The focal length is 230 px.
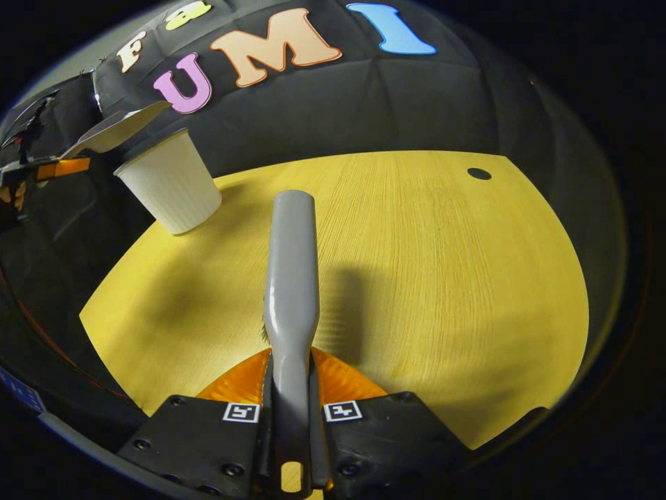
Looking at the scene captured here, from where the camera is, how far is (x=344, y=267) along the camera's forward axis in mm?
236

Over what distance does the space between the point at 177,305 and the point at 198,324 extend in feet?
0.191

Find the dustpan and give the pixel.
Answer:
[113, 130]

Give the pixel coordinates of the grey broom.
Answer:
(290, 278)

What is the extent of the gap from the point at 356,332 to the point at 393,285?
6.3 cm

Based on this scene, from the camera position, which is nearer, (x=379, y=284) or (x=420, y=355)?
(x=420, y=355)

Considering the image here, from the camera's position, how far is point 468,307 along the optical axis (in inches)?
6.83

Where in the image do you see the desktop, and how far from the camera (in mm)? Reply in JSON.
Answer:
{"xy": [435, 278], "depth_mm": 205}

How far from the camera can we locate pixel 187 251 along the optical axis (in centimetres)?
32.0

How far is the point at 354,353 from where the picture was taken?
165mm

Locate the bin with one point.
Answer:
(171, 182)

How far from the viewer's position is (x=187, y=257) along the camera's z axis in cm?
30.5

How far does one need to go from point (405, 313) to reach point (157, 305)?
0.318m

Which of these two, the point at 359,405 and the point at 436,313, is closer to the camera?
the point at 359,405

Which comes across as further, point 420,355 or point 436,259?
point 436,259

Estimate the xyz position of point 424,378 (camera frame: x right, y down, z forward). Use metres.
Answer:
(0.077, 0.109, 0.136)

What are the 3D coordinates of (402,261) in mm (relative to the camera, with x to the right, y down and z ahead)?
(74, 13, 228)

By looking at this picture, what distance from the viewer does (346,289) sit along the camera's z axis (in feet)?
0.703

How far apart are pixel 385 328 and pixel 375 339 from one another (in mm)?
13

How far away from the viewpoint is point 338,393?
0.271ft

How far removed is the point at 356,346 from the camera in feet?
0.556
